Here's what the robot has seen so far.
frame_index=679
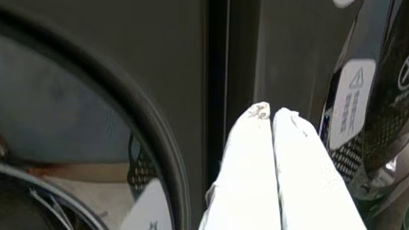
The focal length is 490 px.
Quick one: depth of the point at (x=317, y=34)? about 38.6 cm
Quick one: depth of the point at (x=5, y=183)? about 24.3 cm
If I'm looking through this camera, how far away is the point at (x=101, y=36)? about 24.8 cm
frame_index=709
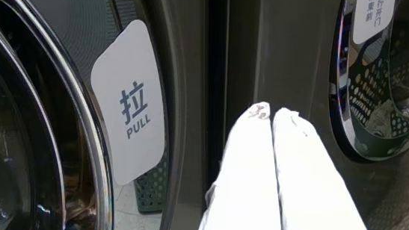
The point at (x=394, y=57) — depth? about 53.6 cm
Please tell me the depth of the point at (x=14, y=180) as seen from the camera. about 26.3 cm
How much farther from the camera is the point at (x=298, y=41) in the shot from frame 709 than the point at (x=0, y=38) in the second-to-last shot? 18.8 cm
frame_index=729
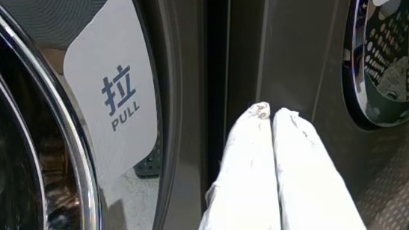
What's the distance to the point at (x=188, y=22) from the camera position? about 28.1 cm
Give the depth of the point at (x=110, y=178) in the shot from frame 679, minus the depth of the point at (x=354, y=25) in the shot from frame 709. -12.0 cm
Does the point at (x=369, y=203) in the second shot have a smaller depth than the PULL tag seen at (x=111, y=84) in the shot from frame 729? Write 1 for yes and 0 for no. 0
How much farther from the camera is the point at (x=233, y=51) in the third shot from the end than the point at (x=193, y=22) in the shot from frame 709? 8.1 cm
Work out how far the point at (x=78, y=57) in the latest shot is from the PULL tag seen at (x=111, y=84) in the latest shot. about 2.6 cm
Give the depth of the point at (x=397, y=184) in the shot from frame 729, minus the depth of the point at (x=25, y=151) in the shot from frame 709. 65.3 cm
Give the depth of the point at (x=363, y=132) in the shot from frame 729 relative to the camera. about 53.5 cm
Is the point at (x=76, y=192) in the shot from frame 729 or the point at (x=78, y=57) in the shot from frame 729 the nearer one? the point at (x=78, y=57) in the shot from frame 729
